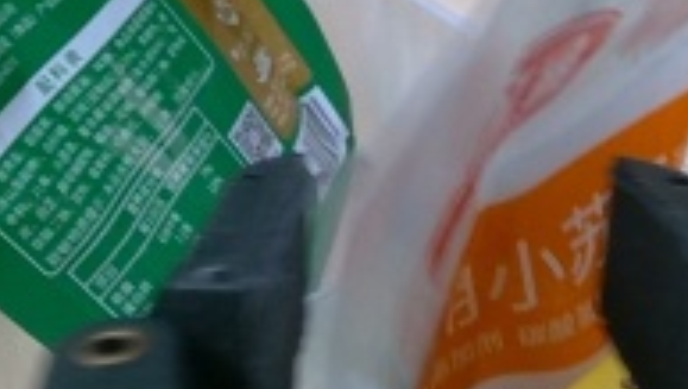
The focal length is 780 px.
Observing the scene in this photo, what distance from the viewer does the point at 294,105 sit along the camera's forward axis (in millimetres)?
278

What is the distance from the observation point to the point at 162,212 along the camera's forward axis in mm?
219

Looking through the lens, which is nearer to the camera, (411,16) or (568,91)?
(568,91)

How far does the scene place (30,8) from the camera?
19.5 cm

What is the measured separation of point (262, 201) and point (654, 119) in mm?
75

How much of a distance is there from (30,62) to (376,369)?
126 millimetres

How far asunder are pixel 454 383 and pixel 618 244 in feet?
0.154

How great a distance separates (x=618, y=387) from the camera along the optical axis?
0.392ft

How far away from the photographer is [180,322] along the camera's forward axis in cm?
7.1

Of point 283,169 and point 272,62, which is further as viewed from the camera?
point 272,62

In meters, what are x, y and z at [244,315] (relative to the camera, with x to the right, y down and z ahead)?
(-0.009, 0.011, 0.071)

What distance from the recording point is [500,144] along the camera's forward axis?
116mm

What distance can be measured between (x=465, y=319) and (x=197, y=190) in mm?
123

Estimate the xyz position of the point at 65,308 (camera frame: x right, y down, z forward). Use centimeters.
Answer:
(-6.8, 2.8, 19.5)

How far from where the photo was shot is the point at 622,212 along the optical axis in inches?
3.53

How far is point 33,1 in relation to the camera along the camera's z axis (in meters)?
0.196

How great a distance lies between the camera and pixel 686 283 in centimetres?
7.6

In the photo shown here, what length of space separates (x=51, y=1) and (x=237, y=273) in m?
0.153

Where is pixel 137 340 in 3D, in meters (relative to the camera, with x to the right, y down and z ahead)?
(-0.018, 0.012, 0.068)

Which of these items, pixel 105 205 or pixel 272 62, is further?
pixel 272 62

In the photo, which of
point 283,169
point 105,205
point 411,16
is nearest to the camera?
point 283,169

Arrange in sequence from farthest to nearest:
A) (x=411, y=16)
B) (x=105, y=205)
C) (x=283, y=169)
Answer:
(x=411, y=16) > (x=105, y=205) > (x=283, y=169)
